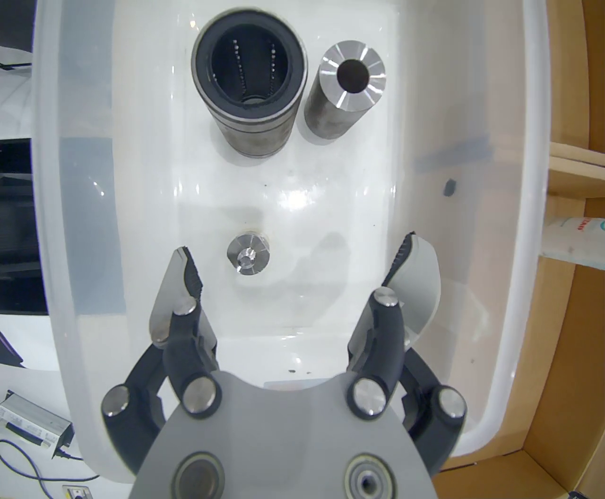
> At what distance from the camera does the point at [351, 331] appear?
0.198 m
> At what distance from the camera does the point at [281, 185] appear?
0.173 m
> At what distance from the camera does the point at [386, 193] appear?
0.183 m
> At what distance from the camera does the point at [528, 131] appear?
0.086 m
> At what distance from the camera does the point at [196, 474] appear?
0.044 m
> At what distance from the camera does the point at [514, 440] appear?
0.238 m
